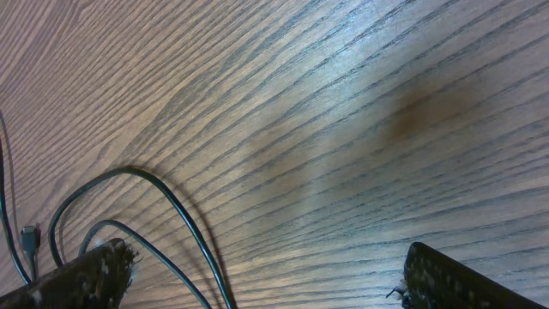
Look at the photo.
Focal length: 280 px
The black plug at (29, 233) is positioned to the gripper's left.
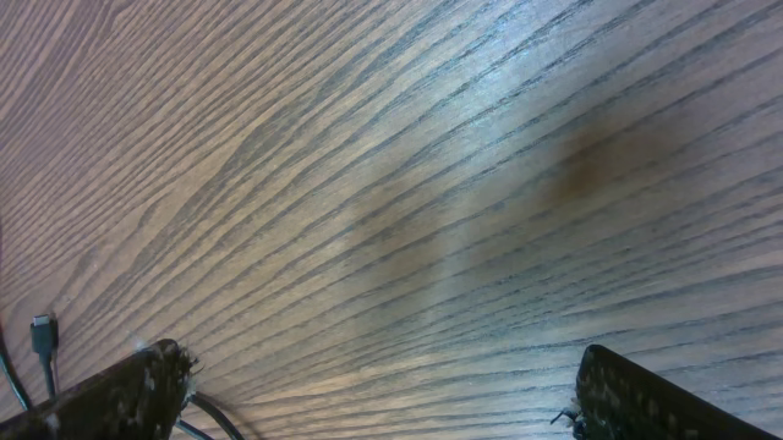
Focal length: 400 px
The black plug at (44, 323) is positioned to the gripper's left.
